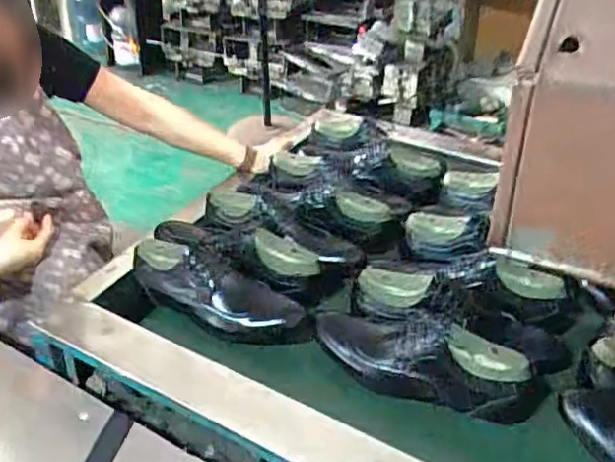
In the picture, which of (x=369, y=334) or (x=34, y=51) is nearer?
(x=369, y=334)

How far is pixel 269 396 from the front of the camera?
796 millimetres

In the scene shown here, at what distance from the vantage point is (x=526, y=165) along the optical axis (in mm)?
429

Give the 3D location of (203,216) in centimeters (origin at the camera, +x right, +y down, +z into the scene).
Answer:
(-19.0, -2.6, 109.4)

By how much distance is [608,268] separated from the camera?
16.99 inches

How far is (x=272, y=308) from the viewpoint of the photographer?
3.036ft

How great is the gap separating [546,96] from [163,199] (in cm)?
248.0

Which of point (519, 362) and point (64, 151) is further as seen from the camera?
point (64, 151)

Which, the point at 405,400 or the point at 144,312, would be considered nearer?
the point at 405,400

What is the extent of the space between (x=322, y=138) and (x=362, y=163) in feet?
0.482

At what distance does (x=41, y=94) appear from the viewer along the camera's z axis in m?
1.122

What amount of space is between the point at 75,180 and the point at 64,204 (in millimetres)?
71

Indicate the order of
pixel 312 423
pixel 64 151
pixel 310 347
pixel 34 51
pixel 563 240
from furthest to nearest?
pixel 64 151 → pixel 34 51 → pixel 310 347 → pixel 312 423 → pixel 563 240

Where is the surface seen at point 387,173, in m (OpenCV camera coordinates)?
(0.166, -0.121, 1.283)

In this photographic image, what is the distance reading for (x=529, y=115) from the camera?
41.2 cm

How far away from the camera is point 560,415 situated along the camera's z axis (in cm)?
78.2

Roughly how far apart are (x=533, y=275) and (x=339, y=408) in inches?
13.90

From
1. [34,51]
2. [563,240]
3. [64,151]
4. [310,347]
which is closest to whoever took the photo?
[563,240]

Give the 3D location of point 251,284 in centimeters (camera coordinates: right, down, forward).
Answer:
(-8.6, 8.2, 92.9)

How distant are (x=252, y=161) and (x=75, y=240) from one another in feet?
1.344

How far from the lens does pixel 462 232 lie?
1.023 m

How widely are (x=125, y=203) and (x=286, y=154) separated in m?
1.696

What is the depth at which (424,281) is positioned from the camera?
0.892 meters
